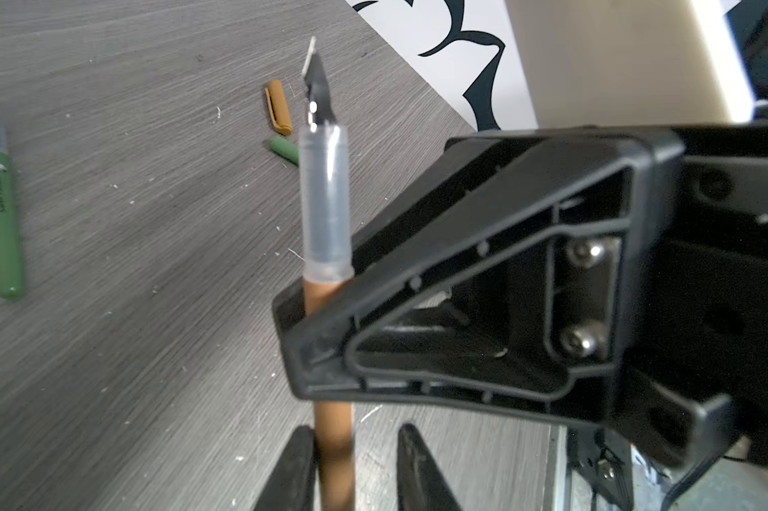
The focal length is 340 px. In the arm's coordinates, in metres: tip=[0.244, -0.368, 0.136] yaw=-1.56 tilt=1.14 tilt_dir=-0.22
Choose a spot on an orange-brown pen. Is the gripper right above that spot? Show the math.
Orange-brown pen: pixel (333, 467)
Where the gripper would land: (249, 477)
Error right in the image ≈ -0.007 m, after correcting for the viewing angle (in raw pixels, the point is right of the landing spot)
Error up in the image ≈ -0.006 m, after correcting for the viewing angle (in raw pixels, the point is above the landing spot)
Image right, in the arm's axes = (cos(yaw), sin(yaw)) = (cos(-1.56), sin(-1.56)) = (0.011, -1.000)
Image up, in the arm's axes = (-sin(yaw), cos(yaw)) = (1.000, 0.011)
Move = error right × image right + error up × image up = -0.007 × (0.011, -1.000) + (-0.006) × (1.000, 0.011) = (-0.006, 0.007) m
Goal = tip + move = (0.244, -0.368) + (-0.006, 0.007) = (0.238, -0.361) m
Distance to move = √((-0.006)² + 0.007²) = 0.009 m
Lined up (within 0.02 m)? 0.009 < 0.02, so yes
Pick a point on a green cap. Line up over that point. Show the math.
Green cap: pixel (286, 151)
Where the gripper would land: (249, 477)
Error right in the image ≈ -0.010 m, after correcting for the viewing angle (in raw pixels, the point is right of the landing spot)
Error up in the image ≈ 0.229 m
Image right, in the arm's axes = (cos(yaw), sin(yaw)) = (cos(-1.56), sin(-1.56)) = (0.011, -1.000)
Image up, in the arm's axes = (-sin(yaw), cos(yaw)) = (1.000, 0.011)
Move = error right × image right + error up × image up = -0.010 × (0.011, -1.000) + 0.229 × (1.000, 0.011) = (0.229, 0.013) m
Goal = tip + move = (0.244, -0.368) + (0.229, 0.013) = (0.473, -0.355) m
Distance to move = √(0.229² + 0.013²) = 0.229 m
Already lined up (within 0.02 m)? 0.229 ≥ 0.02, so no
